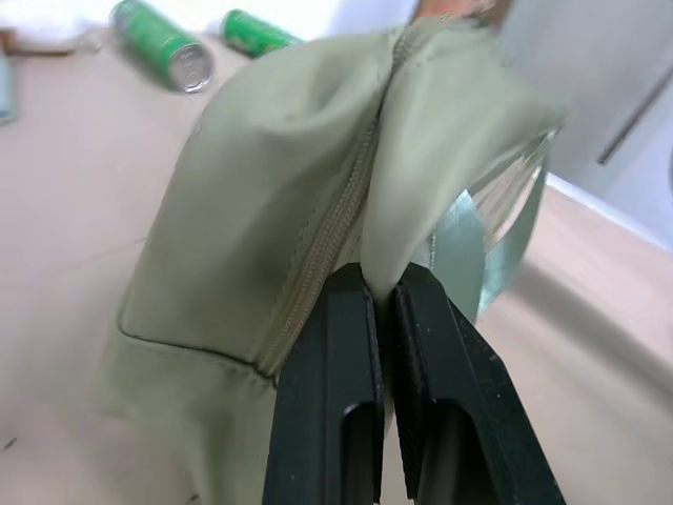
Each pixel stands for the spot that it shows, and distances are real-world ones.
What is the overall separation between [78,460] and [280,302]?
0.109m

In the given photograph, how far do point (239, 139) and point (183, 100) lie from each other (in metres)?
0.382

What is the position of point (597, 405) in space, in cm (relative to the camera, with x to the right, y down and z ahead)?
(18.3, 10.6, 28.7)

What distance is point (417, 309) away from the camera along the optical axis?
2.79 inches

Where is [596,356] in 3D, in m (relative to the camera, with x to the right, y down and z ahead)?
(0.214, 0.084, 0.336)

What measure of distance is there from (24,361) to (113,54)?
0.401 metres

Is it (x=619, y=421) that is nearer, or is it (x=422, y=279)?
(x=422, y=279)

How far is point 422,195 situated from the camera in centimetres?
8.4

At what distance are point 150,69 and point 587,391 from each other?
515 millimetres

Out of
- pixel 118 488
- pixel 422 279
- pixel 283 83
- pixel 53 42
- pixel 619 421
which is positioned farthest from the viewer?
pixel 53 42

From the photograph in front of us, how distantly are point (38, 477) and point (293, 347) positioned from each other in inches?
5.47

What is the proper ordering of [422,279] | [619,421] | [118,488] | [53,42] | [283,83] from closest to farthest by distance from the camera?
[422,279] < [283,83] < [118,488] < [619,421] < [53,42]

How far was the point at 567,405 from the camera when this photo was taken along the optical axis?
277 millimetres

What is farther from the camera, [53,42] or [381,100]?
[53,42]

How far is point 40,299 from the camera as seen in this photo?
0.196 metres

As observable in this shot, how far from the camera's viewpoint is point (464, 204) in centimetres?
10.6

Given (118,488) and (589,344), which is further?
(589,344)

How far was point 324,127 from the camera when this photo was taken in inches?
3.66

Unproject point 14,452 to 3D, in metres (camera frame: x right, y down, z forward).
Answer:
(-0.116, 0.071, 0.146)

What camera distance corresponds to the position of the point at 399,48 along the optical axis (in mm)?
101

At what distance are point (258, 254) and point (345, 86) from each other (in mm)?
46

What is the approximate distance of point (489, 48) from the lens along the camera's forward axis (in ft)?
0.382

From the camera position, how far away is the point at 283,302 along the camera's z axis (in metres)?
0.110
